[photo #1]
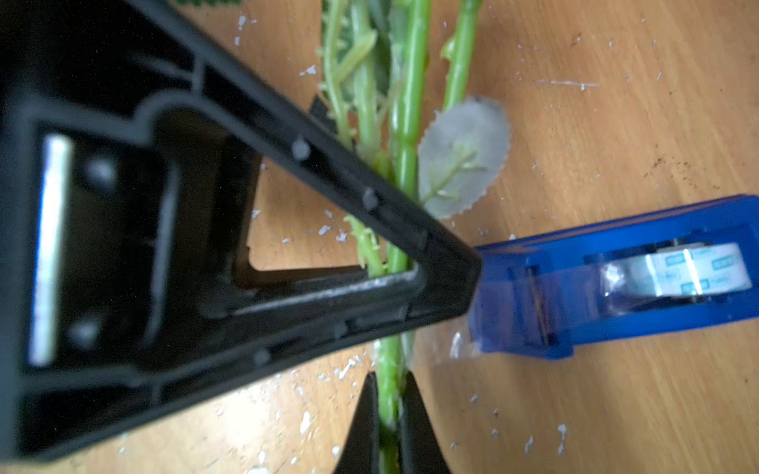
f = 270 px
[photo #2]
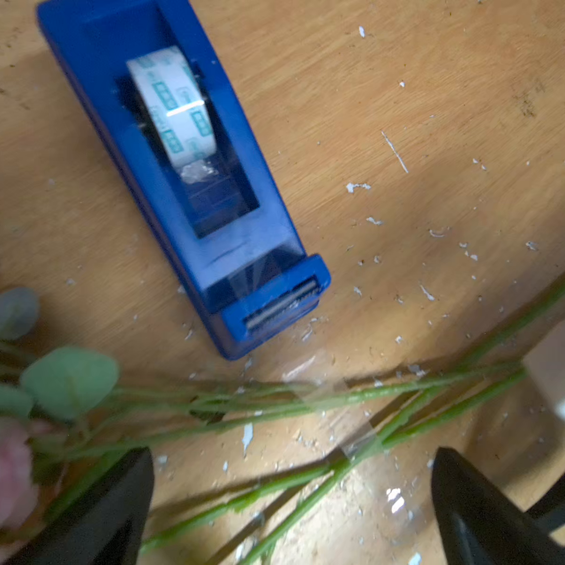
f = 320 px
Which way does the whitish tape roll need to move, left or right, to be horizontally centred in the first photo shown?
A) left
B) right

A

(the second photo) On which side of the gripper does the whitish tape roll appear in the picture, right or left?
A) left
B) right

A

